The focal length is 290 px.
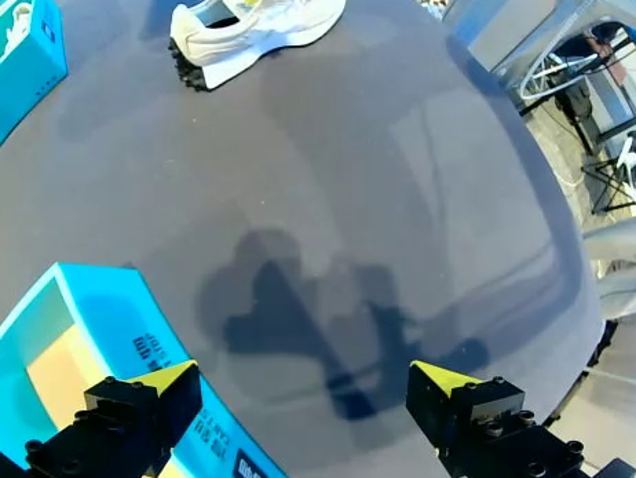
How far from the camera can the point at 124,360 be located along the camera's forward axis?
0.580 feet

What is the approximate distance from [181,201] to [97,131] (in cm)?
19.2

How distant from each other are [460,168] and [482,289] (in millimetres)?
169

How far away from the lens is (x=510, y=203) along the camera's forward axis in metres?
0.37

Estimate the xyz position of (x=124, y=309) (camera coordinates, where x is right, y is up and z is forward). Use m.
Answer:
(-0.179, -0.063, 0.222)

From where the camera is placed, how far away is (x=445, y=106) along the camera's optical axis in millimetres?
377

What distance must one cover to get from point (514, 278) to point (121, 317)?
0.49 m

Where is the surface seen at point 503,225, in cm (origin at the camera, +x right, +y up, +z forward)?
(27.1, 2.4, 36.4)

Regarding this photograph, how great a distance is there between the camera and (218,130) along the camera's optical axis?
0.33 metres

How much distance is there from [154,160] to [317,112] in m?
0.21

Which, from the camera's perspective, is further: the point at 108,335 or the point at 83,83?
the point at 83,83

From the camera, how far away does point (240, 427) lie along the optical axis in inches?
11.02

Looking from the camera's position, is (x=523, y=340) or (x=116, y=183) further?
(x=523, y=340)

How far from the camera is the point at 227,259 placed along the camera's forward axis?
1.021 feet

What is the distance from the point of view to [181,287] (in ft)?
0.98

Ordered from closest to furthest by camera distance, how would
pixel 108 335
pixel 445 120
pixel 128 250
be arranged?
pixel 108 335
pixel 128 250
pixel 445 120

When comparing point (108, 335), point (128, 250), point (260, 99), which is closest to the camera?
point (108, 335)

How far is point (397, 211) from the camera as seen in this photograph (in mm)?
344

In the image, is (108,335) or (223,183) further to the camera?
(223,183)

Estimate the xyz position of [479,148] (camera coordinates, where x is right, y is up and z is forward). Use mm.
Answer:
(244, 139, 376)

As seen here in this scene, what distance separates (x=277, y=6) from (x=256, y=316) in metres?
0.37

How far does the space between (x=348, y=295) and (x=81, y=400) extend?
393 millimetres

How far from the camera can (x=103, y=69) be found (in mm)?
321
